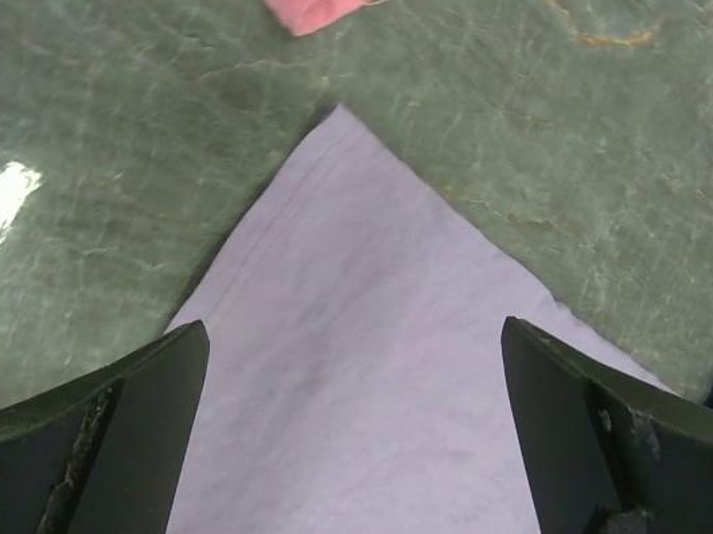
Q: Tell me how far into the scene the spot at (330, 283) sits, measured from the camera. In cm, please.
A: 27
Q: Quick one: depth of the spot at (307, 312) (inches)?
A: 11
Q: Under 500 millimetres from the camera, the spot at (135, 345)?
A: Yes.
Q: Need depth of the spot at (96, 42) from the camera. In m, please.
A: 0.21
